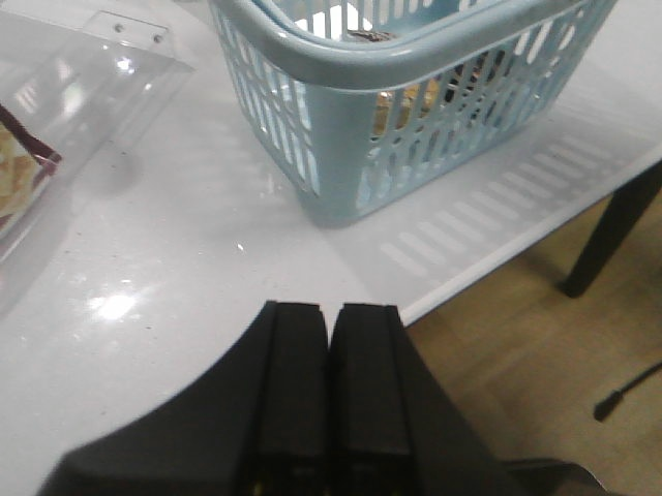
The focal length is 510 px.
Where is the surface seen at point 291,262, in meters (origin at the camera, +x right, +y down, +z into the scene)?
(-0.031, 0.029, 0.385)

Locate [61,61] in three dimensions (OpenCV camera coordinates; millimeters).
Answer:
(-270, -164, 512)

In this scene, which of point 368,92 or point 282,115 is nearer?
point 368,92

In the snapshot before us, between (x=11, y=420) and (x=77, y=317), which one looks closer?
(x=11, y=420)

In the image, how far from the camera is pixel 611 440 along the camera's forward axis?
1.026 metres

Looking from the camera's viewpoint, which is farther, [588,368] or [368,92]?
[588,368]

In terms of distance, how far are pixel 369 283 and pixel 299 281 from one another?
0.052 meters

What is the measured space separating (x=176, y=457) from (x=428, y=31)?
0.235 m

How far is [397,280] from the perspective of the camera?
378 mm

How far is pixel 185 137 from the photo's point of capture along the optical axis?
0.457 m

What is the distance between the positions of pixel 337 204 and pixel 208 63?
0.239 metres

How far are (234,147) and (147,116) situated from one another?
0.092 meters

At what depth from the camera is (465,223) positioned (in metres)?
0.408

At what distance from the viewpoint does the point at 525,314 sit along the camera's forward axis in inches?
46.58

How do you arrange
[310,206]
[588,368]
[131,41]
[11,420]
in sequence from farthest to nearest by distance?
[588,368]
[131,41]
[310,206]
[11,420]

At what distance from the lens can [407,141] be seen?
348mm

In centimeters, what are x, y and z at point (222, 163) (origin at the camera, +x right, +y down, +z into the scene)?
(-9.4, -5.3, 44.0)

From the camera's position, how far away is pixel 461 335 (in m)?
1.152

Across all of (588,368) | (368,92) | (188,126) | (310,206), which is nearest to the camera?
(368,92)

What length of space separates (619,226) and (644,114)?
1.790 ft

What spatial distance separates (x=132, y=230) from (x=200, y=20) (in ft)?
0.907

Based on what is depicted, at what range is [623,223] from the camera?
0.947m

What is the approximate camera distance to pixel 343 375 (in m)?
0.086
